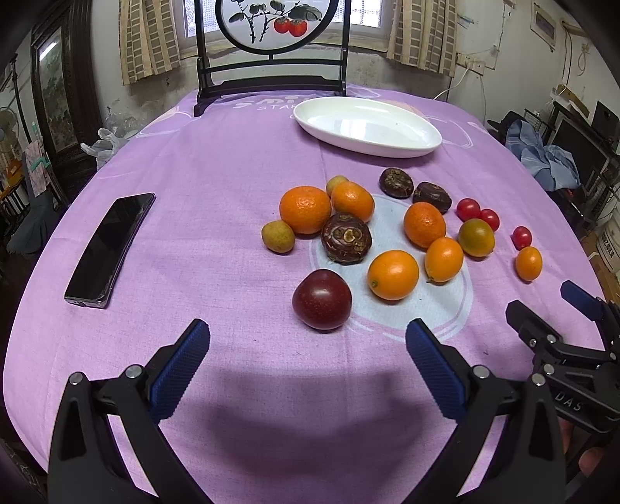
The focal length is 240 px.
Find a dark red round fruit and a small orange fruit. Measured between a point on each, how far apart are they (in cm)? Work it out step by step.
Dark red round fruit: at (321, 300), depth: about 14.3 cm
Small orange fruit: at (392, 275), depth: about 15.7 cm
Offset in the image plane: about 5.2 cm
Depth offset = 15.7 - 14.3 = 1.4 cm
Distance = sqrt(offset in the image plane^2 + depth offset^2) = sqrt(5.2^2 + 1.4^2) = 5.4 cm
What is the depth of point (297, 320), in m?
0.166
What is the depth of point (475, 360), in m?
0.138
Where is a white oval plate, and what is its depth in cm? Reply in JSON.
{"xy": [360, 125], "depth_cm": 38.2}
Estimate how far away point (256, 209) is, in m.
0.237
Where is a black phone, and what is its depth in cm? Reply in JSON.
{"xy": [115, 235], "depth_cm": 20.6}
